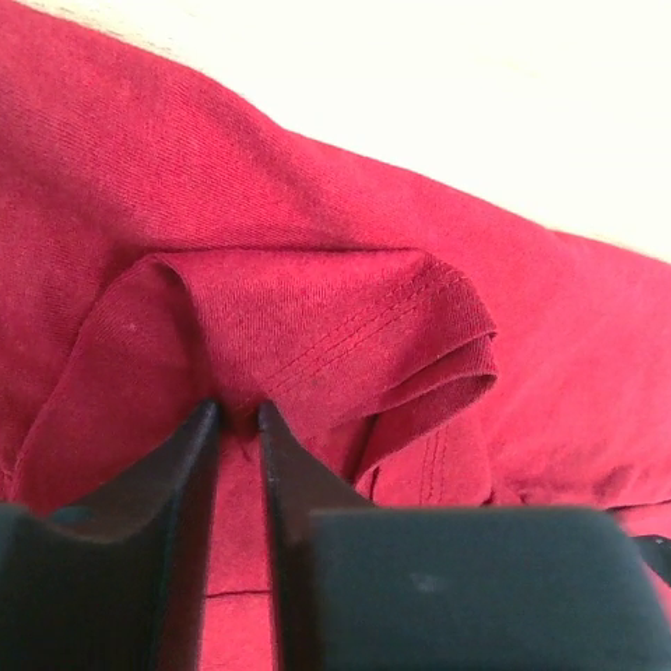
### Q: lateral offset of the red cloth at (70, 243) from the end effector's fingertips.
34 millimetres left or so.

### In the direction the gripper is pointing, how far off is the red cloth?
Still 10 millimetres.

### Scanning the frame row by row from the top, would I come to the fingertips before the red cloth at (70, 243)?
No.

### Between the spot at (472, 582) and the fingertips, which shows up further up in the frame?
The fingertips are further up in the frame.

